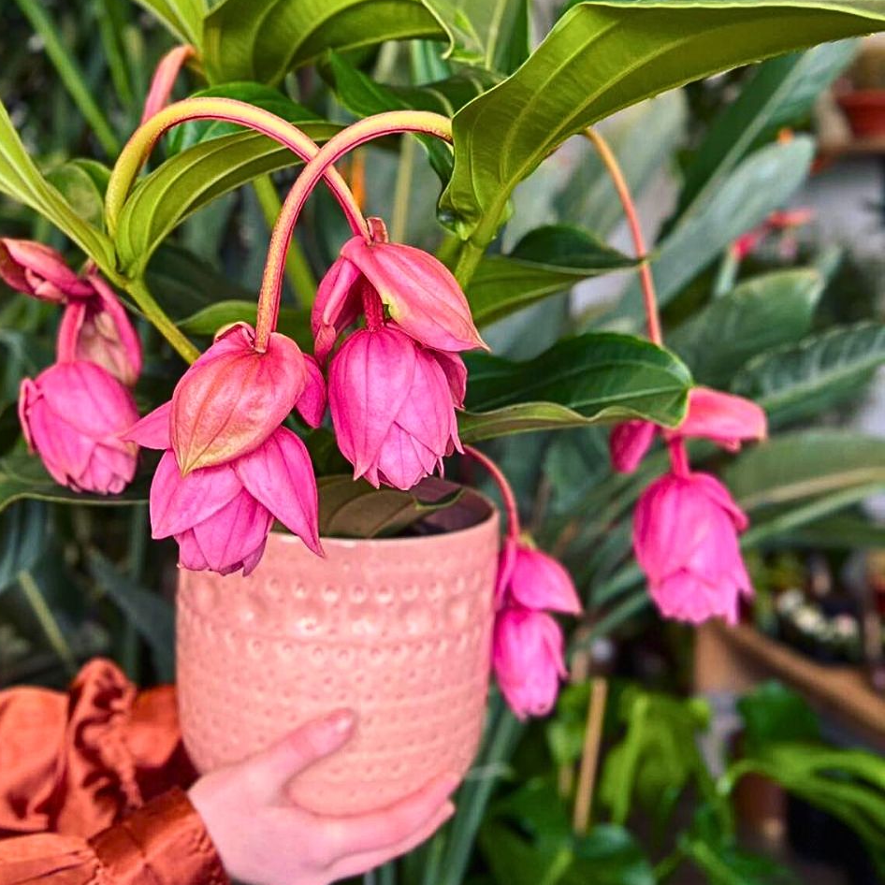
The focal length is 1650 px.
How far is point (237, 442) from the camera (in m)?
0.808
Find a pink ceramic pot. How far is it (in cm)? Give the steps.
Location: (345, 657)
Opposite edges: (179, 702), (493, 614)
Span in the image = sqrt((493 - 179)^2 + (702 - 614)^2) = 326 px
Real span ≈ 20.8 cm
Depth = focal length * real span / span in the image = 1650 * 20.8 / 326 = 105.3 cm
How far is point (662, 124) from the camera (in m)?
1.489
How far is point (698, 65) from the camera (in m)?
0.814
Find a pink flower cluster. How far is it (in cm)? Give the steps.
Location: (81, 372)
Opposite edges: (48, 247), (104, 492)
Span in the image = sqrt((104 - 48)^2 + (492 - 247)^2) = 251 px
Real span ≈ 14.7 cm
Depth = focal length * real span / span in the image = 1650 * 14.7 / 251 = 96.6 cm
